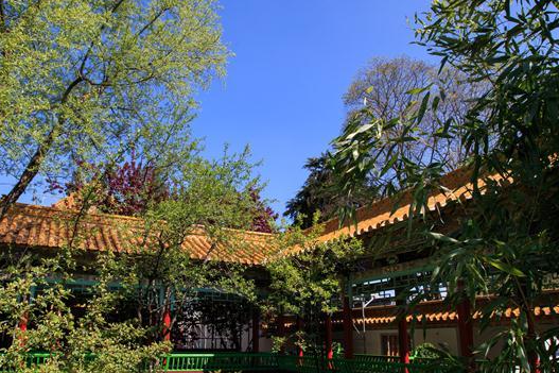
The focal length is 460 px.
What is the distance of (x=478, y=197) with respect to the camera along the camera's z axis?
2486mm

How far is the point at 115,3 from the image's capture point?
30.3 ft

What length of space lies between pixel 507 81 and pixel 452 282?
1219mm

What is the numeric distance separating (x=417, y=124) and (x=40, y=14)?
20.7 feet

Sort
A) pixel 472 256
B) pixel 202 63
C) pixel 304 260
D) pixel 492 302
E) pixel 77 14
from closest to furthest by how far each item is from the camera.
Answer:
1. pixel 472 256
2. pixel 492 302
3. pixel 77 14
4. pixel 304 260
5. pixel 202 63

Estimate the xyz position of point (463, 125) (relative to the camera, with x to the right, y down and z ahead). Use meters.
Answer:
(0.91, -0.29, 2.43)

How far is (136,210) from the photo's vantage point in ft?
31.9

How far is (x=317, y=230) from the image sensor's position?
373 inches

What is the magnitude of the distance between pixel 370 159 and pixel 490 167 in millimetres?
651

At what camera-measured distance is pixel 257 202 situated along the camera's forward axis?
9.38 meters

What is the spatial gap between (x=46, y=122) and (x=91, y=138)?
0.75m

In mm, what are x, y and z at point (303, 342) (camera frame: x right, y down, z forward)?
(442, 2958, 8452)

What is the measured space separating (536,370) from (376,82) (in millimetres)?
19667

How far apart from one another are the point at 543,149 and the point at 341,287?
22.3 ft

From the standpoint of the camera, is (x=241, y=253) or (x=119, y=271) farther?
(x=241, y=253)

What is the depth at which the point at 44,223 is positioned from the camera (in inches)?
374

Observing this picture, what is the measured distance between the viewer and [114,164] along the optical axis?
7807 millimetres

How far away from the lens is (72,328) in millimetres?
2732

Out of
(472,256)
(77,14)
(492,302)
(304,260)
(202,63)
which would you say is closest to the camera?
(472,256)

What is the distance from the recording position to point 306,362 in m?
10.2

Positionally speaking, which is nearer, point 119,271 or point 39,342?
point 39,342

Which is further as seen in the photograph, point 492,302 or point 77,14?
point 77,14

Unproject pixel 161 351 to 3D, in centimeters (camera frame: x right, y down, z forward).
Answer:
(-130, 181, 478)
